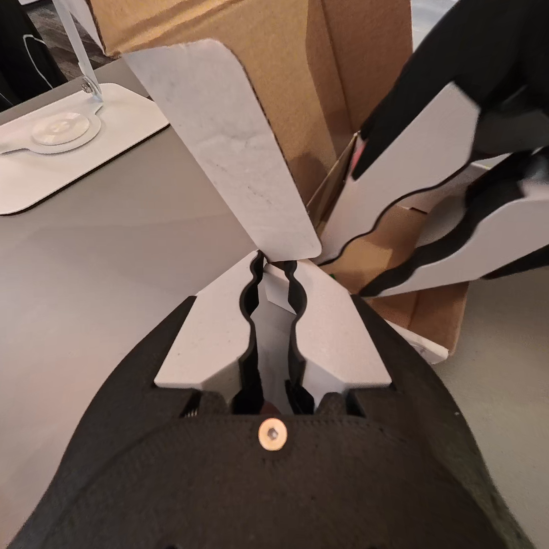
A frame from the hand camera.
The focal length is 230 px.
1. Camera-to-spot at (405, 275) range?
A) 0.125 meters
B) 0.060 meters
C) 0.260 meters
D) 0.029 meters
A
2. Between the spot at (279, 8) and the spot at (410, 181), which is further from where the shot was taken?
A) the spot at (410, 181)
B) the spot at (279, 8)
B
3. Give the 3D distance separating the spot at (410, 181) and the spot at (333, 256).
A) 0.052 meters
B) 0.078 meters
A
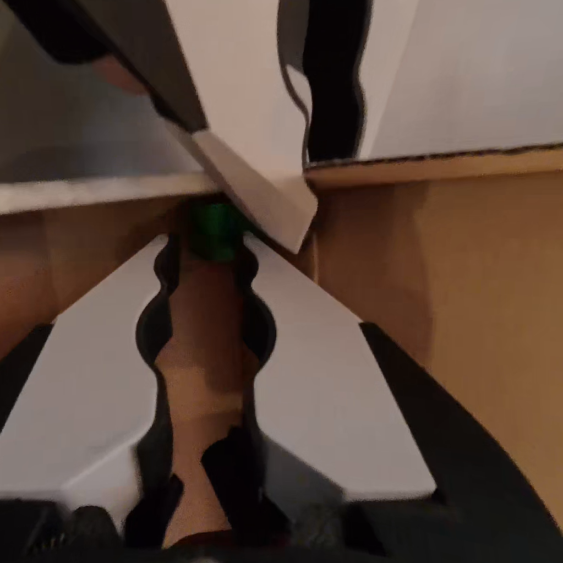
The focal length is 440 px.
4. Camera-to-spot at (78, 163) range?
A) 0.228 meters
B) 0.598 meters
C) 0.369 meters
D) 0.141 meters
D
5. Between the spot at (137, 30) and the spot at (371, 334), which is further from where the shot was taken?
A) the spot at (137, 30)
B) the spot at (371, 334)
B
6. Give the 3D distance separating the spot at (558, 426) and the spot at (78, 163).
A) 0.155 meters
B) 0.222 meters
A
